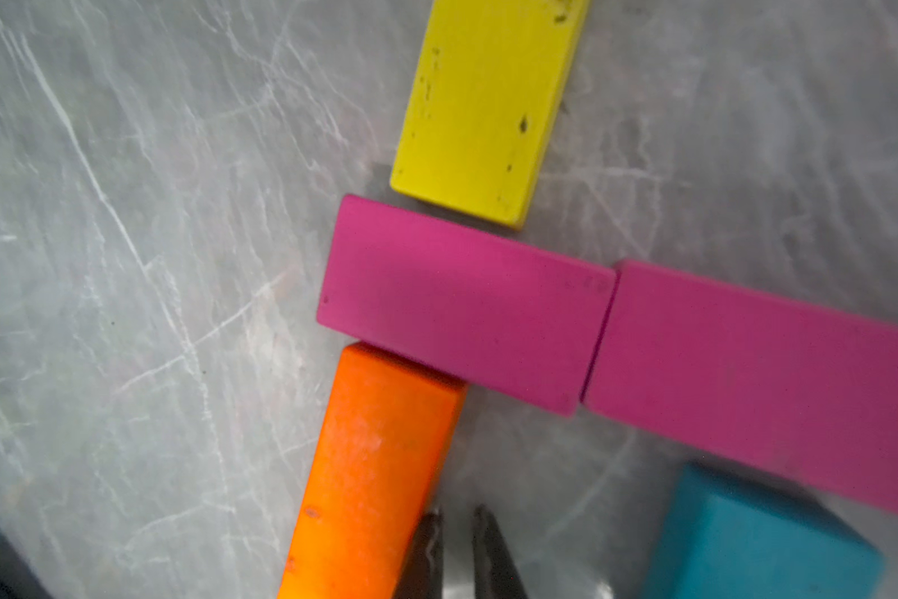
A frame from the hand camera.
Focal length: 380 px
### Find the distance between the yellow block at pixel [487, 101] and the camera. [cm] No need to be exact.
7 cm

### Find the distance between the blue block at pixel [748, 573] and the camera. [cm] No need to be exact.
7 cm

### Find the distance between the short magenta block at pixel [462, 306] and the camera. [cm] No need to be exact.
8 cm

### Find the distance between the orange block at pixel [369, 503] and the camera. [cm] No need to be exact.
9 cm

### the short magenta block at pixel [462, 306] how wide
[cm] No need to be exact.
3 cm

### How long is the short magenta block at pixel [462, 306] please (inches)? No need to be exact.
2 in

